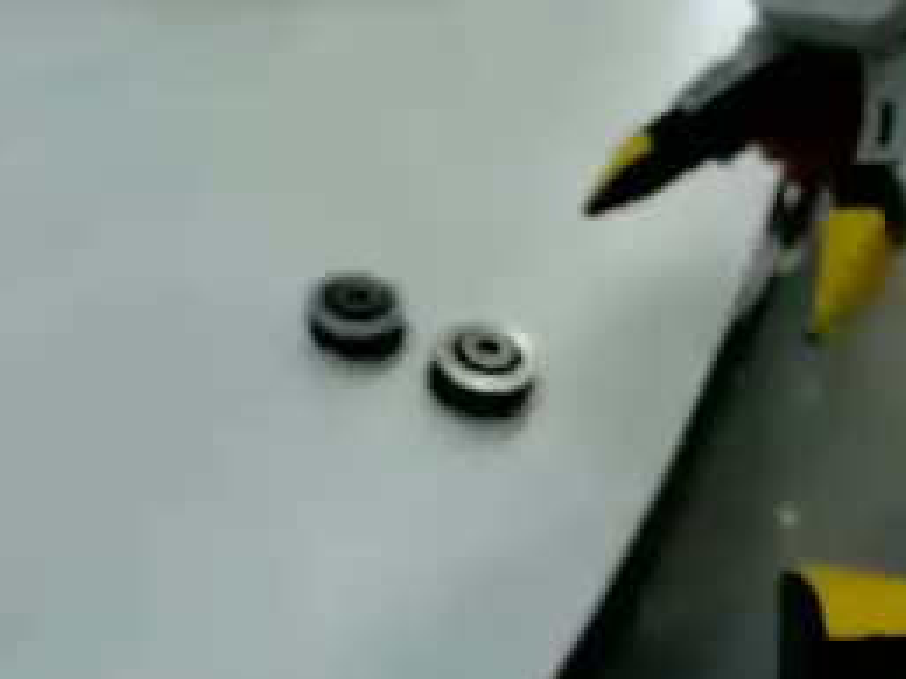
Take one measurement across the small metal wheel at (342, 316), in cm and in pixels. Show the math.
Actual size ≈ 3.9 cm
Opposite edges: (309, 316), (404, 316)
Apparent size = 404 - 309 = 95 px
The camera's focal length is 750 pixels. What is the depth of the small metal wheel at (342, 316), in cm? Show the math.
Depth = focal length * actual size / apparent size = 750 * 3.9 / 95 = 30.8 cm
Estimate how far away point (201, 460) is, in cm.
26.0
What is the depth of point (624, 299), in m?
0.361
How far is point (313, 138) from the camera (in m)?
0.486
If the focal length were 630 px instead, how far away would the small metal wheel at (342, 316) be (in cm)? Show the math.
Depth = focal length * actual size / apparent size = 630 * 3.9 / 95 = 25.9 cm
